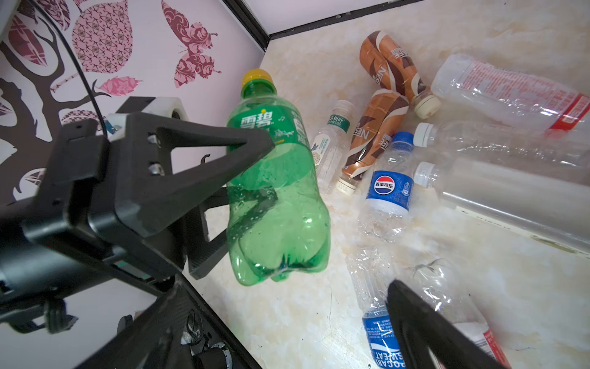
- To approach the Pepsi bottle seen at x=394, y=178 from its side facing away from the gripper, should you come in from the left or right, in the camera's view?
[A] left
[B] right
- [B]
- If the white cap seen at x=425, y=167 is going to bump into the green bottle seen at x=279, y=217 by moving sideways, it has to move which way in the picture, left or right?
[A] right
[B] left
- [B]
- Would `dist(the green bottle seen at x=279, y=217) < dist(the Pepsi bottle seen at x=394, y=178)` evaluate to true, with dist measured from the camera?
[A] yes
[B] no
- [A]
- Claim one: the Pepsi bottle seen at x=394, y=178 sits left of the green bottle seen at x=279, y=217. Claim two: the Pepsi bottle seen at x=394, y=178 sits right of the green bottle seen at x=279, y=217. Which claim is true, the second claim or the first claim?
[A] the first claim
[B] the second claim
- [B]
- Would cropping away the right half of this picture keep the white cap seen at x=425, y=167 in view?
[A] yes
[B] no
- [B]
